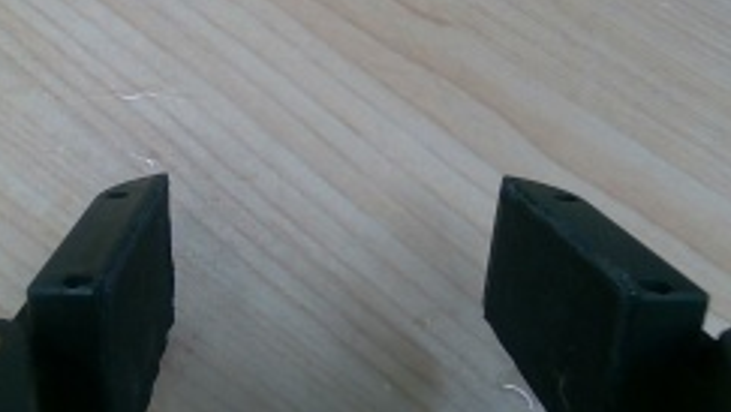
Q: Which of point x=630, y=347 and point x=503, y=266 is the camera farther from?
A: Point x=503, y=266.
Q: nearer the camera? point x=549, y=326 or point x=209, y=130
A: Point x=549, y=326.
Q: Find the depth of point x=585, y=389. Round it.
A: 0.08 metres.
Q: Tell me how far into the scene point x=206, y=254 sits, measured from the camera. Round it.
A: 0.12 metres.
Q: Depth of point x=711, y=272 from the viewer? Round it.
A: 0.15 metres.
Q: How far is point x=503, y=266 located from point x=206, y=254? Round it.
A: 0.05 metres.
